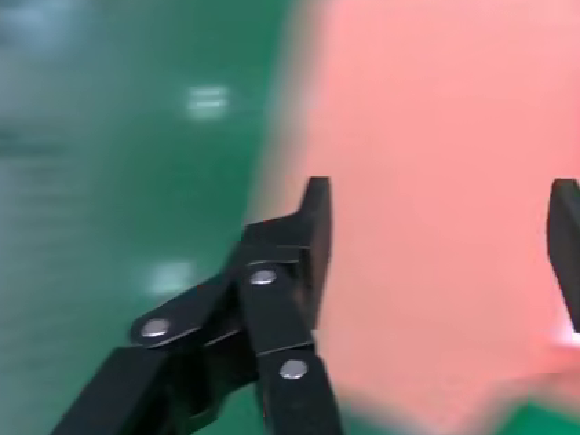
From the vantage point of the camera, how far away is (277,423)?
3.42 inches

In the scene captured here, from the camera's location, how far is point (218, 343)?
0.12 metres

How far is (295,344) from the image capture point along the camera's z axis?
0.10m

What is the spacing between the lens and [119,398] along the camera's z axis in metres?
0.10

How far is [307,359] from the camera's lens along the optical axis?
9.8cm
